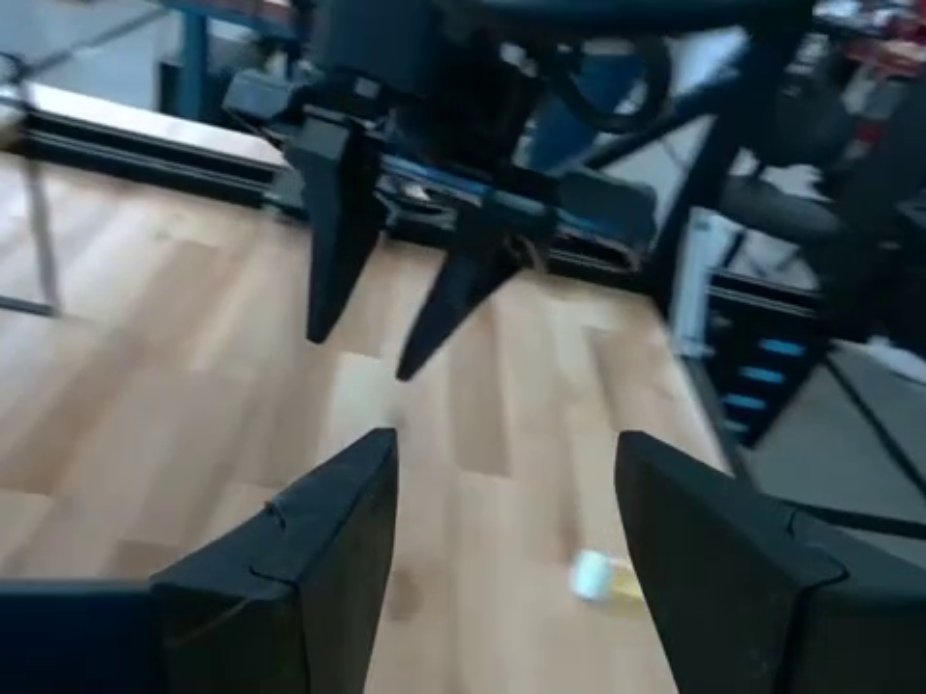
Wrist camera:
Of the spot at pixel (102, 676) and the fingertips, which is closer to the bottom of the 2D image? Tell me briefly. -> The spot at pixel (102, 676) is nearer the bottom of the 2D image than the fingertips.
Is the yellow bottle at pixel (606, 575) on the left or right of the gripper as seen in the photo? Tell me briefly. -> To line up with the yellow bottle at pixel (606, 575), the gripper must shift right.
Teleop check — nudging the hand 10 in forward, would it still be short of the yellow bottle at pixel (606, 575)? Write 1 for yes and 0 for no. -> 0
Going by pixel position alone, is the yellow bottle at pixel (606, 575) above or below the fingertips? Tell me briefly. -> In the shot, the yellow bottle at pixel (606, 575) is below the fingertips.
